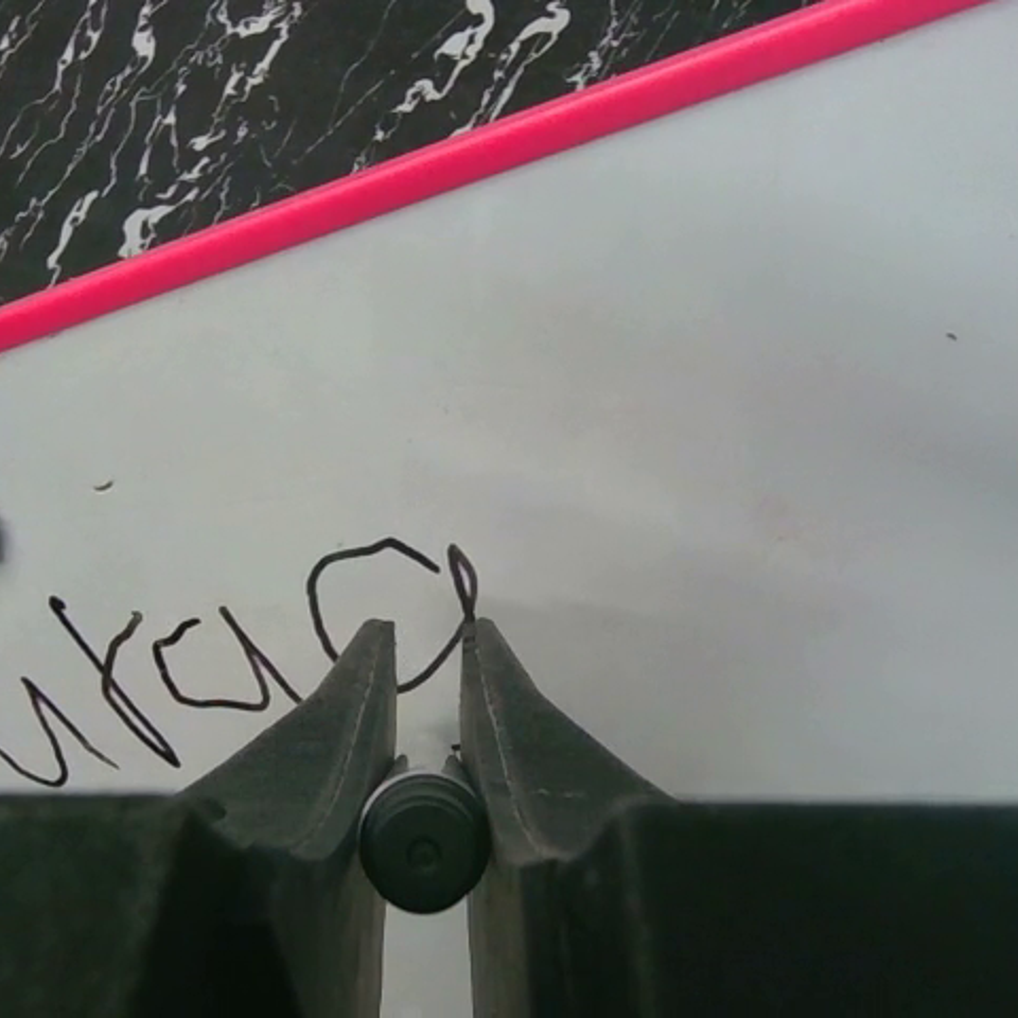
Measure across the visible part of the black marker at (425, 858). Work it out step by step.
True span ≈ 1.5 cm
Endpoints: (425, 773), (425, 915)
Span in the image = 915 - 773 = 142 px
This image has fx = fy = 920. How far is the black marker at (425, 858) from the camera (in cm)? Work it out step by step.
Distance = focal length * true span / span in the image = 920 * 1.5 / 142 = 9.7 cm
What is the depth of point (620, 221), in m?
0.132
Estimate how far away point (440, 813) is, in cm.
9.4
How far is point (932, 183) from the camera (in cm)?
12.4
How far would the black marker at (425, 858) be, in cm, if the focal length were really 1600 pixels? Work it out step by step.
Distance = focal length * true span / span in the image = 1600 * 1.5 / 142 = 16.9 cm
